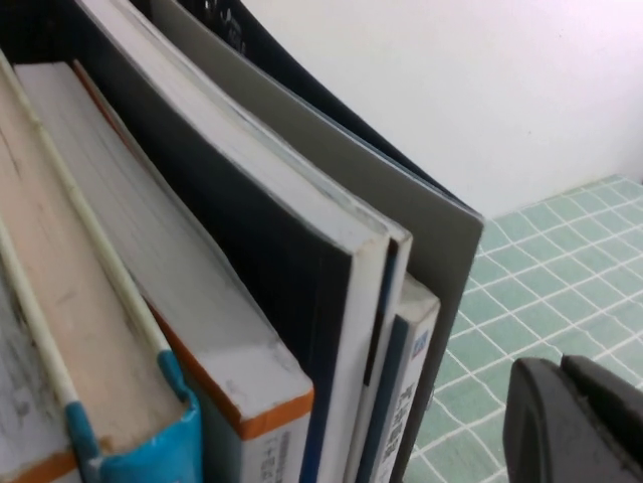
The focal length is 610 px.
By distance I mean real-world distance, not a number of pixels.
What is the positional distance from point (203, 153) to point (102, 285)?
0.158 feet

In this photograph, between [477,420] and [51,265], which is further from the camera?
[477,420]

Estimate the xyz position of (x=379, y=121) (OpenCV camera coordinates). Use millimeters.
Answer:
(43, -99, 478)

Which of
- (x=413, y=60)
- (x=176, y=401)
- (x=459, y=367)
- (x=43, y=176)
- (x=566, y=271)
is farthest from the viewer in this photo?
(x=566, y=271)

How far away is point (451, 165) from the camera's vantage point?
0.573 meters

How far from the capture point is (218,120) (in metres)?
0.173

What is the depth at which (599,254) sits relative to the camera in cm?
73.7

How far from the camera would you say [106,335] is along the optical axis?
12.7cm

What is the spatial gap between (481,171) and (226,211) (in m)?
0.484

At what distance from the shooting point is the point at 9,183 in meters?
0.164

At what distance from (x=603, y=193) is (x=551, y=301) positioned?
293 millimetres

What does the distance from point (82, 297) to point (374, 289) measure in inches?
2.56

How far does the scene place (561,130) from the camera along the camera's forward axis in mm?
659

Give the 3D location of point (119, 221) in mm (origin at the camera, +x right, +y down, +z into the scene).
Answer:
(-54, -7, 162)

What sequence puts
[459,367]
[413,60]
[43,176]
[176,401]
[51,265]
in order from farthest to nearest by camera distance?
[459,367] → [413,60] → [43,176] → [51,265] → [176,401]

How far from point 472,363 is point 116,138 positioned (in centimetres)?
43.8

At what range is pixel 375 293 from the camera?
0.473 ft

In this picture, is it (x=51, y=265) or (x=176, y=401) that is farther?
(x=51, y=265)

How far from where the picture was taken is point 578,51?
0.592 meters

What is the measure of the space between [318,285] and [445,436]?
15.83 inches

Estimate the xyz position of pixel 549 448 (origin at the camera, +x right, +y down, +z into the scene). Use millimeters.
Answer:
(30, 27, 83)

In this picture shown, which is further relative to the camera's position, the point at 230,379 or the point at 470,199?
the point at 470,199

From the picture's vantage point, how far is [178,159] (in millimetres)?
185
